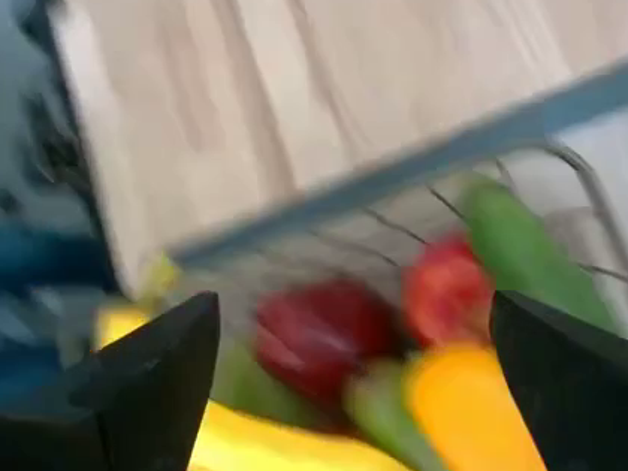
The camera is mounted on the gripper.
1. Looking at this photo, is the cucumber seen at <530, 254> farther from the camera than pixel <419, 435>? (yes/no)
no
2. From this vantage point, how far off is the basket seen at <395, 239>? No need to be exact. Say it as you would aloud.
thirty-two centimetres
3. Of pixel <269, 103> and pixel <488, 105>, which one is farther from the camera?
pixel <269, 103>
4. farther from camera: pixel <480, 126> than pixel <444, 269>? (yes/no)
yes
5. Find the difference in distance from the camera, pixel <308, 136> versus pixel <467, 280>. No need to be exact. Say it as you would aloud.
eleven centimetres
